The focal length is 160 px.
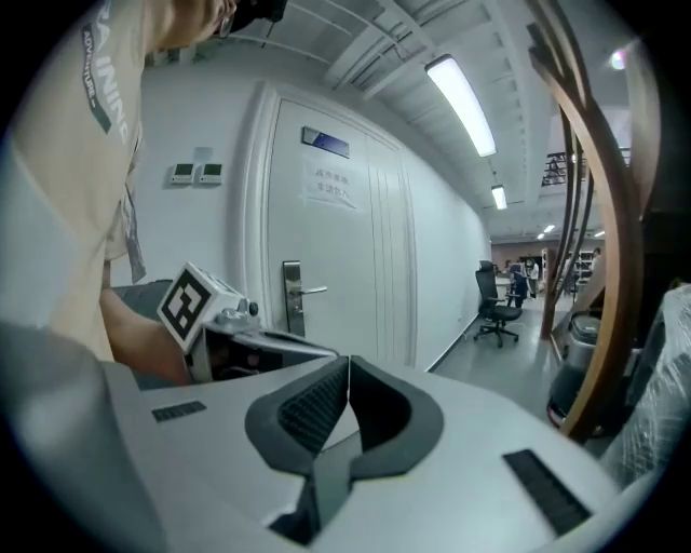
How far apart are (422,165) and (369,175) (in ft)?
2.79

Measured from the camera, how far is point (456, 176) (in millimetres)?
1933

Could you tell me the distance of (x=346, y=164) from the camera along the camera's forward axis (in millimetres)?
798

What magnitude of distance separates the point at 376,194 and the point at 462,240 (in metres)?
1.72

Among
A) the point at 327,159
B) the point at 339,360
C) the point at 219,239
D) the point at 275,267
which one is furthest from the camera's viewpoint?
the point at 327,159

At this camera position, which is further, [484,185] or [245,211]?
[484,185]

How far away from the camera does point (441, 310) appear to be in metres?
1.52

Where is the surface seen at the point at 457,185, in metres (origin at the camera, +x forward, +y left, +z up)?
(1.918, -1.599, 1.327)

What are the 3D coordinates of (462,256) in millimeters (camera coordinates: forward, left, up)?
(1912, -1551, 267)

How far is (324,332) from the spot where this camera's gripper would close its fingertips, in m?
0.68

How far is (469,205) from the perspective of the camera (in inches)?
88.01

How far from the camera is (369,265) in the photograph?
0.90m

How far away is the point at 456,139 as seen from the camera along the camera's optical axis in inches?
52.18

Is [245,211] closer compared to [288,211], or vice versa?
[245,211]

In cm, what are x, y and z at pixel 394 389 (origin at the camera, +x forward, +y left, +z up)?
(6.4, -2.2, -5.1)

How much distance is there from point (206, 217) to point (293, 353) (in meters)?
0.61

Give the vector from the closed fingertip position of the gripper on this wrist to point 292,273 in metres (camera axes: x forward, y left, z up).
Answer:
(0.538, 0.219, 0.063)

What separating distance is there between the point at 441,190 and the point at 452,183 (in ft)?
1.93

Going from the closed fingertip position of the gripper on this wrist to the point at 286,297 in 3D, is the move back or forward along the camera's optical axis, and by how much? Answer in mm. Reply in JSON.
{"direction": "forward", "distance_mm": 527}

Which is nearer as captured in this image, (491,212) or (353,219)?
(353,219)

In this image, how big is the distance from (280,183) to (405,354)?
1.35 m

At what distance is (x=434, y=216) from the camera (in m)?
1.40

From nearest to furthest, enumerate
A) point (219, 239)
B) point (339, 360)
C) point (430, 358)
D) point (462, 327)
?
point (339, 360) < point (219, 239) < point (430, 358) < point (462, 327)

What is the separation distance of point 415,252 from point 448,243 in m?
0.80

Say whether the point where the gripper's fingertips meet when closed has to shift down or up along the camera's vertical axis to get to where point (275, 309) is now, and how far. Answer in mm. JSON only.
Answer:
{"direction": "down", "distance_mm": 80}

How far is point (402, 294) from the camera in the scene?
1.08m

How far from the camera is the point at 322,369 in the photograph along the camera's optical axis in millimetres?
84
